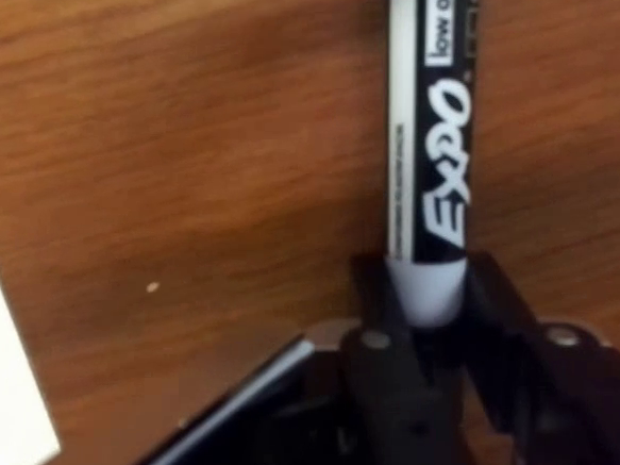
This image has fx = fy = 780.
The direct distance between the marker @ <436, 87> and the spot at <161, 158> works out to 6 centimeters.
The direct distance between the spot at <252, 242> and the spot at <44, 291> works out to 5 centimeters.
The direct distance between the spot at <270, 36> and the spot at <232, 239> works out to 5 centimeters.
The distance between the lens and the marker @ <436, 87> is 15 centimeters.
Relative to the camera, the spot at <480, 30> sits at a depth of 16 centimeters.
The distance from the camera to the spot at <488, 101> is 17 centimeters.
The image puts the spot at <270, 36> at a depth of 17 centimeters.
